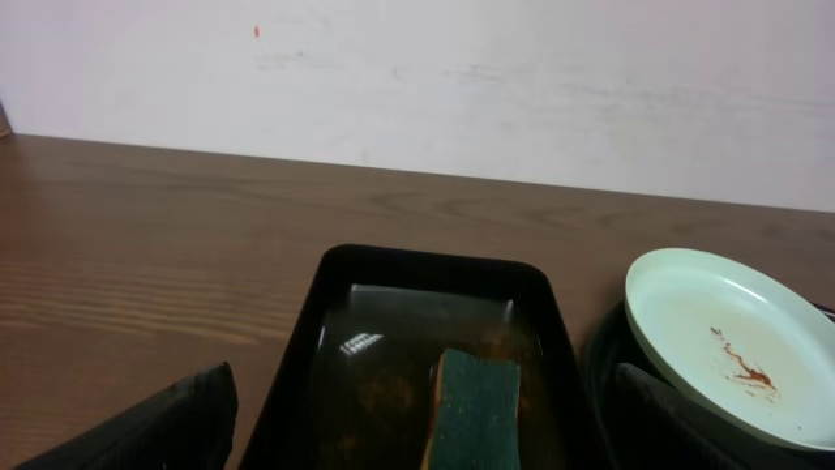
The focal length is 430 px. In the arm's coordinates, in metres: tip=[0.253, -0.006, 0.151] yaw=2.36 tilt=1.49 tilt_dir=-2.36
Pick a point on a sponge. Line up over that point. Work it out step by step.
Sponge: pixel (474, 443)
Going straight down, the gripper lands: below the picture
Error right in the picture ≈ 0.044 m
Error up in the picture ≈ 0.073 m
Picture right, in the arm's axes = (cos(yaw), sin(yaw)) = (cos(2.36), sin(2.36)) = (-0.710, 0.704)
Picture up, in the arm's axes = (-sin(yaw), cos(yaw)) = (-0.704, -0.710)
Move = error right · picture right + error up · picture up = 0.044 · (-0.710, 0.704) + 0.073 · (-0.704, -0.710) = (-0.083, -0.021) m
Goal = tip + move = (0.253, -0.006) + (-0.083, -0.021) = (0.170, -0.027) m
Length of the move = √((-0.083)² + (-0.021)²) = 0.086 m
Lined up before the move (within 0.02 m)? 0.086 ≥ 0.02, so no
